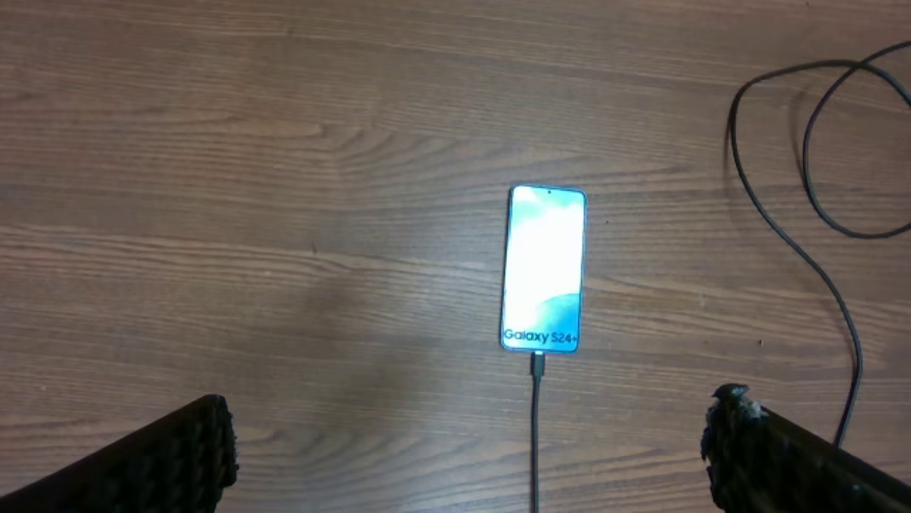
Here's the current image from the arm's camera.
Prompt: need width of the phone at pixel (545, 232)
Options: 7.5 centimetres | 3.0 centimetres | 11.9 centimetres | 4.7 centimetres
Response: 7.5 centimetres

